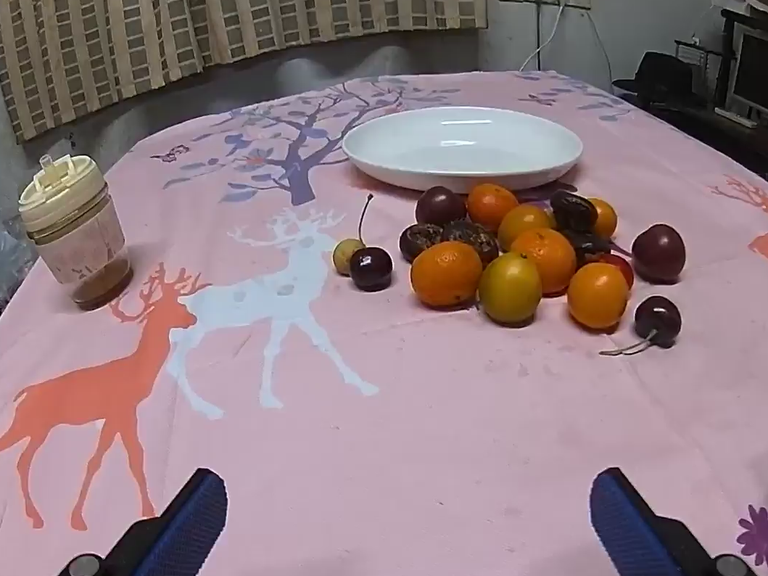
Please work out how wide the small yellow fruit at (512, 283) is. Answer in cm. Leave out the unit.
3.7
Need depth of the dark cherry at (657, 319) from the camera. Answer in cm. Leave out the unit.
23.1
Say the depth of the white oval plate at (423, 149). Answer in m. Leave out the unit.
0.486
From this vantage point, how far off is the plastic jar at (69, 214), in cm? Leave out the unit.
25.9
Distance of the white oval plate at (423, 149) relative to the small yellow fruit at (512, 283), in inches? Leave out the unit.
12.4
